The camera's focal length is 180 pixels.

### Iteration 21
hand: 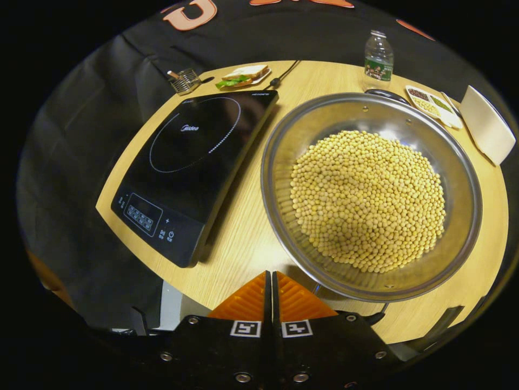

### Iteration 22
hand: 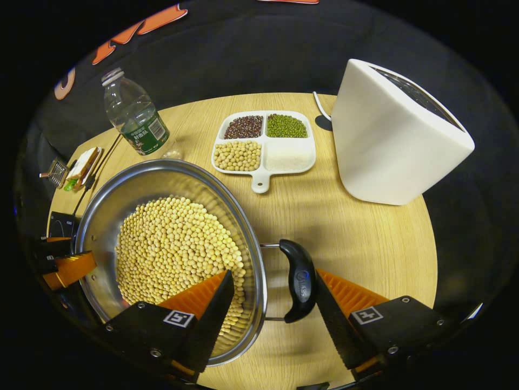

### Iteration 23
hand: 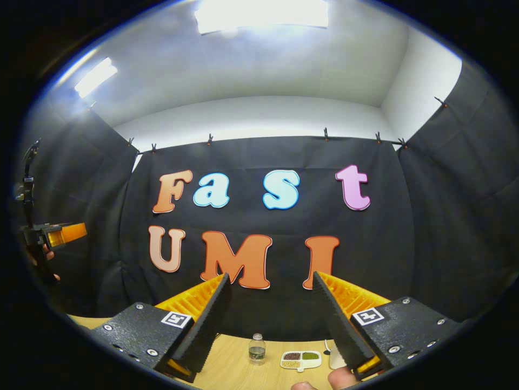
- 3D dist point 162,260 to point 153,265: 109 mm
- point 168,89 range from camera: 1698 mm
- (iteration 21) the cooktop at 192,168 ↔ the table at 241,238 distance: 129 mm
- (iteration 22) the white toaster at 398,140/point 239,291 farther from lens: point 239,291
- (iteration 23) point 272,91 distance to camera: 1949 mm
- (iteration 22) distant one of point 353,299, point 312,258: point 312,258
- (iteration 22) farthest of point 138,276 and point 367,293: point 138,276
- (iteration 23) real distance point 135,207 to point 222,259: 764 mm
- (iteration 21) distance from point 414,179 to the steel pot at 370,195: 77 mm
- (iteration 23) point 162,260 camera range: 822 mm
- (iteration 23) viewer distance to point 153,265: 836 mm
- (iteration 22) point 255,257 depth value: 120 mm
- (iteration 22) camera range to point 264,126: 269 mm
